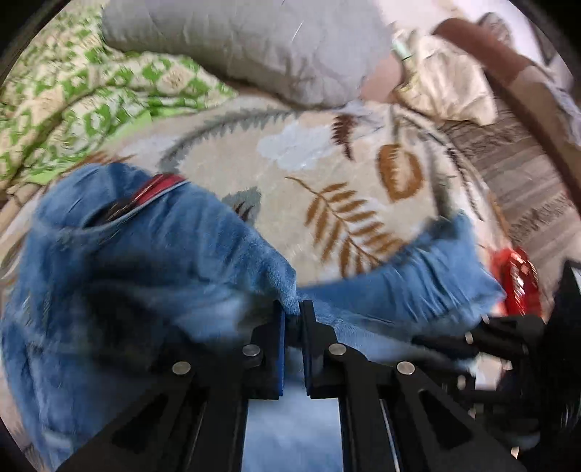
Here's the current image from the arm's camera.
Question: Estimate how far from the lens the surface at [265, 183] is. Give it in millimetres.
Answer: Approx. 237 millimetres.

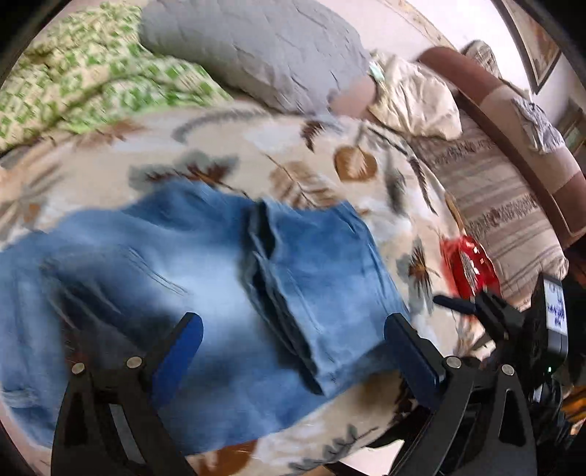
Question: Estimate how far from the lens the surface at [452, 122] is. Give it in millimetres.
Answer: Approx. 535 millimetres.

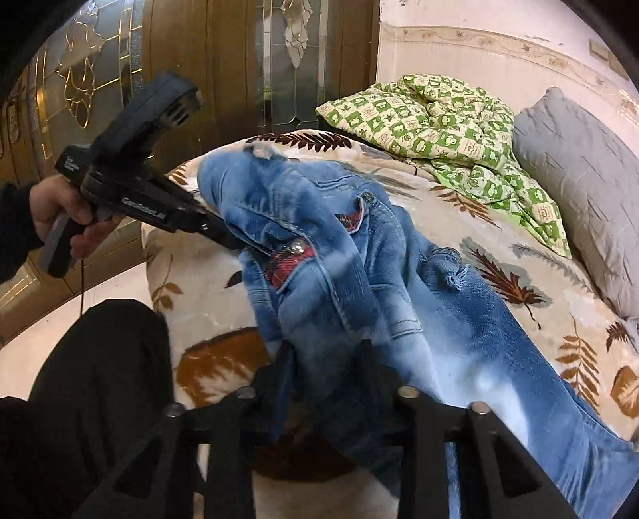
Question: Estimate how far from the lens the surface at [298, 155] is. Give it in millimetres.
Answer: Approx. 461 millimetres.

